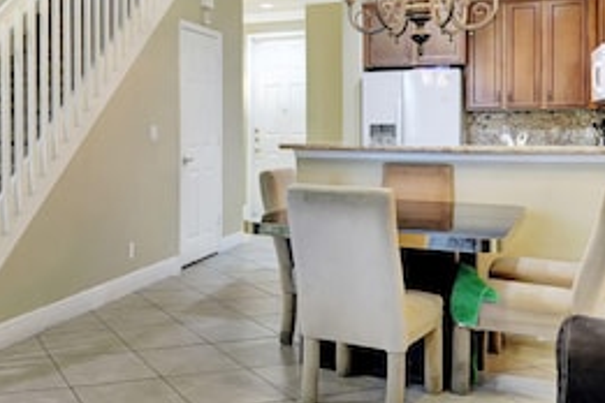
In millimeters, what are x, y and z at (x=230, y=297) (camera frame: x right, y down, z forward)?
(-536, 672, 4943)

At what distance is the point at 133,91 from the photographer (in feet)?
15.7

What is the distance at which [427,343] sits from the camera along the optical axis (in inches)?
135

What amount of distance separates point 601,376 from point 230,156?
4.89m

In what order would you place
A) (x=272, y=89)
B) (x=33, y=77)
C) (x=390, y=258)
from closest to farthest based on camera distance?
(x=390, y=258), (x=33, y=77), (x=272, y=89)

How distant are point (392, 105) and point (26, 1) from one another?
4.38 meters

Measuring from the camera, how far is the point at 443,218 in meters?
3.61

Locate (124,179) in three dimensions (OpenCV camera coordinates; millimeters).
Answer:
(-1275, -152, 4727)

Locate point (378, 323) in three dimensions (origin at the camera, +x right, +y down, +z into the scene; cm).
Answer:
(27, 47, 294)

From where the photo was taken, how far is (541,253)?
15.8 feet

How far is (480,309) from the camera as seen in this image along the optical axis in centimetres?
333

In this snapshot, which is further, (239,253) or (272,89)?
(272,89)

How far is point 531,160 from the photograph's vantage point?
4739mm

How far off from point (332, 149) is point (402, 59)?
106 inches

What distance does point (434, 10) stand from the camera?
11.4 ft

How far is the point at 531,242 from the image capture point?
4.84 metres

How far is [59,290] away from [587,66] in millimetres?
5320

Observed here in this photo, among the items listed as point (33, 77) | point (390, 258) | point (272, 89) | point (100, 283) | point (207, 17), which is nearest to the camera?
point (390, 258)

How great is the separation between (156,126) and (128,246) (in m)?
0.97

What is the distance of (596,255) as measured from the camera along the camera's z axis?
10.2 feet

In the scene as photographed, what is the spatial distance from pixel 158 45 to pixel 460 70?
3.33m

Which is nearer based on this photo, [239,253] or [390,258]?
[390,258]

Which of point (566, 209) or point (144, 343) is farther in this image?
point (566, 209)
